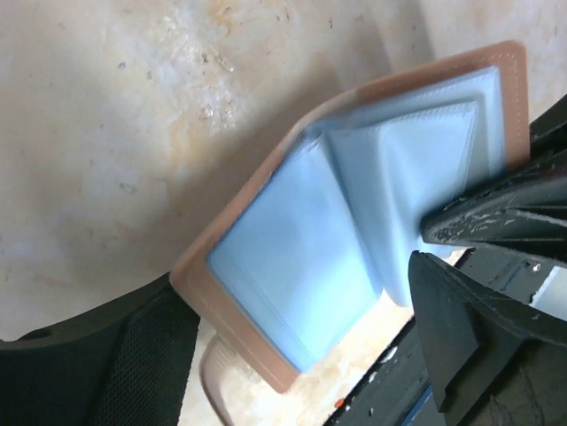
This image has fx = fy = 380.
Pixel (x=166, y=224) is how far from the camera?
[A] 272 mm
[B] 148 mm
[B]
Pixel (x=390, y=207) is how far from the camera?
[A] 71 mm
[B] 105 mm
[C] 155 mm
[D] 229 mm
[C]
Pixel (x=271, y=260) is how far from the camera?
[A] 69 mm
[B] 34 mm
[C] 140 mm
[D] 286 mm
[C]
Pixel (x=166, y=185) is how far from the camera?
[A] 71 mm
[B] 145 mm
[B]
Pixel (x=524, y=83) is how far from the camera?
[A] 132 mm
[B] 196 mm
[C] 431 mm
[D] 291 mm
[A]
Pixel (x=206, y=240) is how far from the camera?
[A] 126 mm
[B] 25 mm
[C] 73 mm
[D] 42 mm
[A]
